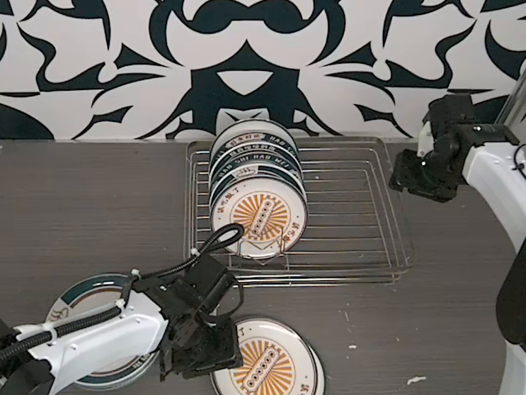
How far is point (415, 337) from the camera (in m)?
0.939
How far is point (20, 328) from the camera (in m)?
0.493
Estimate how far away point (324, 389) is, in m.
0.861
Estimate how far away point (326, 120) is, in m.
1.232
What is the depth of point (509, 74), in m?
1.143
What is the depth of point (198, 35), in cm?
106.2
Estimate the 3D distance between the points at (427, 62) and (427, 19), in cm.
11.1
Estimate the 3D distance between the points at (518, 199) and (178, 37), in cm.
69.9
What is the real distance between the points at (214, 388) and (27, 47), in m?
0.748
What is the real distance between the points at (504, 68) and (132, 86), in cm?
78.9
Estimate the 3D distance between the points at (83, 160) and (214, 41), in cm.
41.9
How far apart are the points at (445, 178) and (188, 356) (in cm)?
46.4
